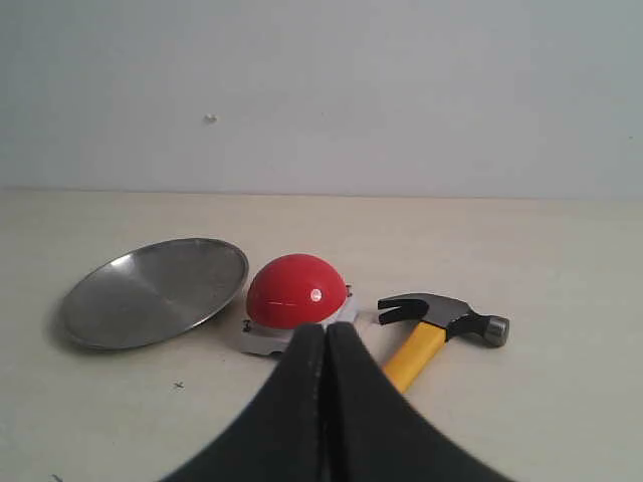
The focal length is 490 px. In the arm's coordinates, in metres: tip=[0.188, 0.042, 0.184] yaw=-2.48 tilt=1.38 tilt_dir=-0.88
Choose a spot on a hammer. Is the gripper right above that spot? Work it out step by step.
Hammer: at (445, 316)
Spot straight below the gripper: below the image
Offset right in the image ≈ 0.083 m
Offset up in the image ≈ 0.233 m
Image right, in the arm's axes = (cos(yaw), sin(yaw)) = (cos(-2.48), sin(-2.48)) = (-0.789, -0.614)
Image up, in the arm's axes = (-sin(yaw), cos(yaw)) = (0.614, -0.789)
Move = offset right · image right + offset up · image up = 0.083 · (-0.789, -0.614) + 0.233 · (0.614, -0.789) = (0.078, -0.235) m
New position = tip + move = (0.188, 0.042) + (0.078, -0.235) = (0.266, -0.193) m
Length of the move = √(0.078² + (-0.235)²) = 0.248 m
Lined up (within 0.02 m)? 0.248 ≥ 0.02, so no
